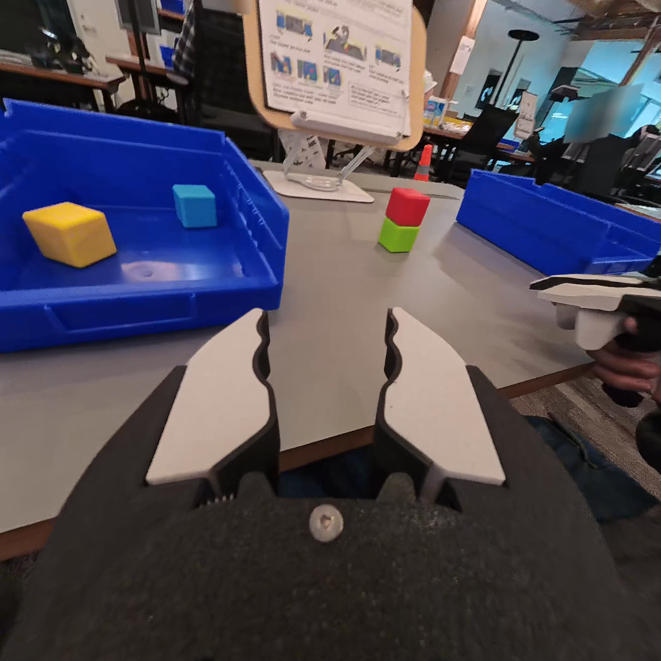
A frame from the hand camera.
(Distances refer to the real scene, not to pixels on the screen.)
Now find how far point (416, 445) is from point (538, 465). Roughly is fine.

1 inch.

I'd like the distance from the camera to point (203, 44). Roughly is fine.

52 inches.

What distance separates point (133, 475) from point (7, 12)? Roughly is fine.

135 inches.

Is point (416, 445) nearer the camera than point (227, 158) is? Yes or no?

Yes.

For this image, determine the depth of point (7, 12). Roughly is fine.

71 inches.

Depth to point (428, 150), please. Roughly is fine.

72 inches.

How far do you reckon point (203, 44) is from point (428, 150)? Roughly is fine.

54 inches.

